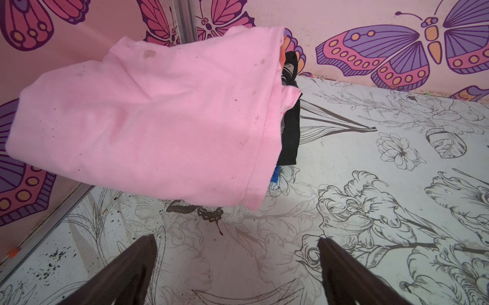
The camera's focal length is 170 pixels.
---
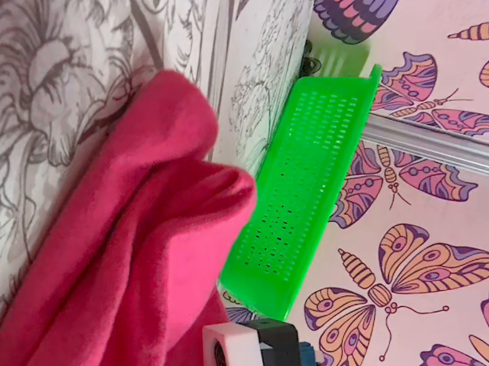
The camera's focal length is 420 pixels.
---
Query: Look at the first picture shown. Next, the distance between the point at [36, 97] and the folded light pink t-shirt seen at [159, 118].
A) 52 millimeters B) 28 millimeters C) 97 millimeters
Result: C
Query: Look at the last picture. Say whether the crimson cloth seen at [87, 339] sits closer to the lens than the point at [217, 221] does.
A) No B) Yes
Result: B
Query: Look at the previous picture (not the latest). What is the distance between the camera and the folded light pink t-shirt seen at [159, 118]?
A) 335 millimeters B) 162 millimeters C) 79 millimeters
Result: B
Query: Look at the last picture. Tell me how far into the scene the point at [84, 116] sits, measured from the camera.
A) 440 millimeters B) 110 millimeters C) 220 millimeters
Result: B
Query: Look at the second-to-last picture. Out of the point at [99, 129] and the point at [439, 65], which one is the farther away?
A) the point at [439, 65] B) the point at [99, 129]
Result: A
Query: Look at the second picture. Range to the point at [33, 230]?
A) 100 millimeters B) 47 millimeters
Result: A
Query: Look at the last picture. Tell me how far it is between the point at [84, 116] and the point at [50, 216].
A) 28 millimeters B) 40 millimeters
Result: A
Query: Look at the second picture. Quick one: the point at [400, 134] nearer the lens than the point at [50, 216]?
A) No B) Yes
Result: A
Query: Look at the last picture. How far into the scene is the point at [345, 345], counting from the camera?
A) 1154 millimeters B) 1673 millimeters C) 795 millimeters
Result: C
